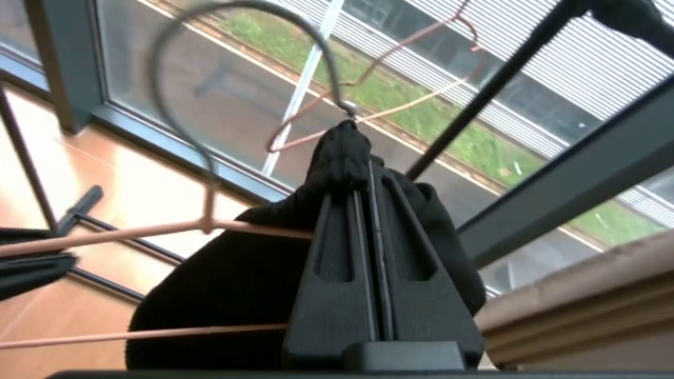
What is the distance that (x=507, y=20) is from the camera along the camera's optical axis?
67.8 centimetres

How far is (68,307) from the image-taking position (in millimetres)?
959

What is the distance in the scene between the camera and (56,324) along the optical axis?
0.921m

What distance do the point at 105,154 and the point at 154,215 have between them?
312 millimetres

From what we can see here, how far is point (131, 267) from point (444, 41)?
110.8 cm

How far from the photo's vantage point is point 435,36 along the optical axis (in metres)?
0.761

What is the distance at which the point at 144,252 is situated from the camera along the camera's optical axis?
1120 millimetres

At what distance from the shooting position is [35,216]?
1.052 metres

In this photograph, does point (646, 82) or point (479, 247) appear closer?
point (646, 82)

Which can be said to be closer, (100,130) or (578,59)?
(578,59)

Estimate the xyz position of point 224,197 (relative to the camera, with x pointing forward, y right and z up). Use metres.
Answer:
(1.351, -0.422, -0.032)

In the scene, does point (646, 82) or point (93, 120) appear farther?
point (93, 120)

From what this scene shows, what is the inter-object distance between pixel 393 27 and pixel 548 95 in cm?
38.5

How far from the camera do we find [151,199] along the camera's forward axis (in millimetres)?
1224

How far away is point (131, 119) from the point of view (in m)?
1.323

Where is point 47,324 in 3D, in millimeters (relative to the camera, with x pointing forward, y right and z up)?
(914, -763, -366)

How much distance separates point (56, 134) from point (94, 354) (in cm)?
80.3

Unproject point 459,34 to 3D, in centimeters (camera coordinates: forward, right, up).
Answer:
(73.4, 27.9, 33.7)

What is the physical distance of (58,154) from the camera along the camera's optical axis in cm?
118.9

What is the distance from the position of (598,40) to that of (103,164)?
147.8cm

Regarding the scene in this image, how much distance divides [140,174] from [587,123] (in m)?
1.396
